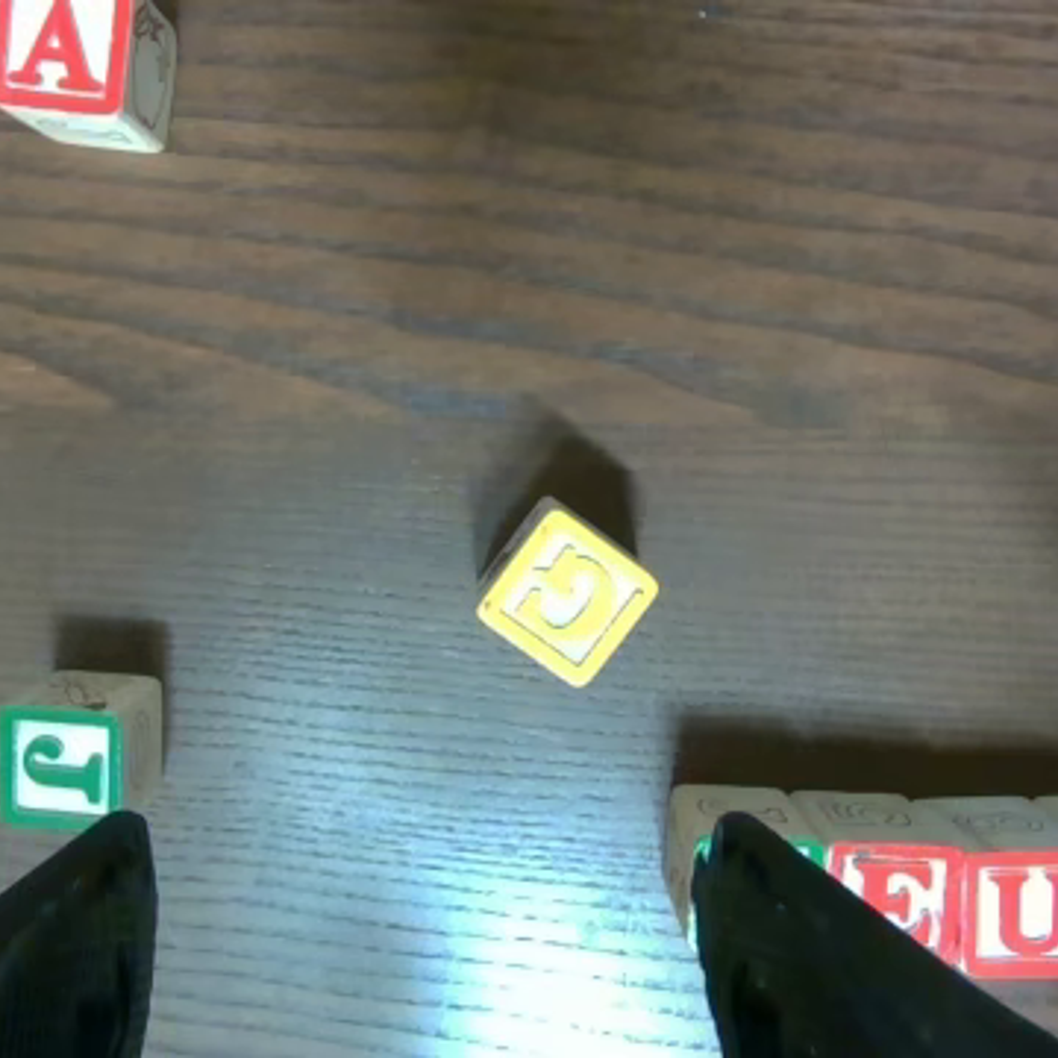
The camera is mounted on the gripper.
will need to grip the block near (565, 601), how wide is it

3.3 cm

For this image, determine the depth of the block near (565, 601).

21.2 cm

